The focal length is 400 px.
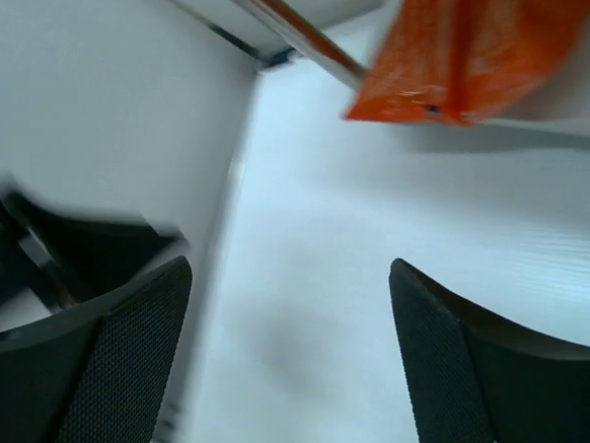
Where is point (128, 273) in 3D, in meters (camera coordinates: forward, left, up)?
(0.283, 0.118, -0.037)

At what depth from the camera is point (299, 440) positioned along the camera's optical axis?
454 mm

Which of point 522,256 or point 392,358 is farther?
point 392,358

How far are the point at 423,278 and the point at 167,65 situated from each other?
672 mm

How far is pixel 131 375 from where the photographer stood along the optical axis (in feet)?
0.336

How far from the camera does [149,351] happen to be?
0.374 feet

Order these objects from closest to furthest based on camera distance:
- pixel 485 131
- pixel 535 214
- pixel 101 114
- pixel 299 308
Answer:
pixel 535 214 → pixel 485 131 → pixel 299 308 → pixel 101 114

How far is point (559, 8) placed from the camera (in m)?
0.253

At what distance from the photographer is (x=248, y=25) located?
26.75 inches

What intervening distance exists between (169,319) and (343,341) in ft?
1.120

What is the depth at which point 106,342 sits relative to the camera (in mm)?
90

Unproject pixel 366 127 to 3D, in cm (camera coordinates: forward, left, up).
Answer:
(48.7, -8.8, 11.6)

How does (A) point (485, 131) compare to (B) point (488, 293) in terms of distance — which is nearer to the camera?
(B) point (488, 293)

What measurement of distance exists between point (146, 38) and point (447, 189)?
537 millimetres

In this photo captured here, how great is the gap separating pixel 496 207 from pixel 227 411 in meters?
0.441

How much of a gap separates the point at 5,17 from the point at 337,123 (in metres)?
0.453

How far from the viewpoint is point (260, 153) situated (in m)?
0.636

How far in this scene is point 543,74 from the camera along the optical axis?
0.815 ft

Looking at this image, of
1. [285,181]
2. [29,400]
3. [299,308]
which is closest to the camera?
[29,400]

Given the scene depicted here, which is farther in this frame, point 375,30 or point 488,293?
point 375,30

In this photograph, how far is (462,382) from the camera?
8.1 centimetres

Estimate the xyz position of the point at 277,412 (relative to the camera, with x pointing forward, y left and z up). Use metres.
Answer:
(0.488, 0.022, -0.236)

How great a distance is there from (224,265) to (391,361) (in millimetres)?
329
